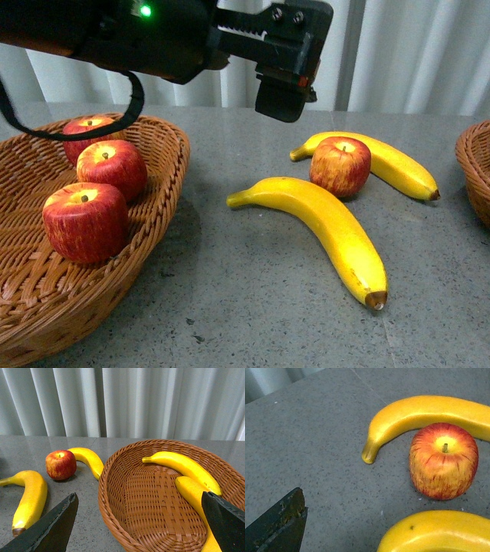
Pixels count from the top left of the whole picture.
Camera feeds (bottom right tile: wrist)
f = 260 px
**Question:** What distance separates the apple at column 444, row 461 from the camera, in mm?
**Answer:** Approx. 229 millimetres

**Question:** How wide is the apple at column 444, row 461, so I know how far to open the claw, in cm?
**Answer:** Approx. 6.4 centimetres

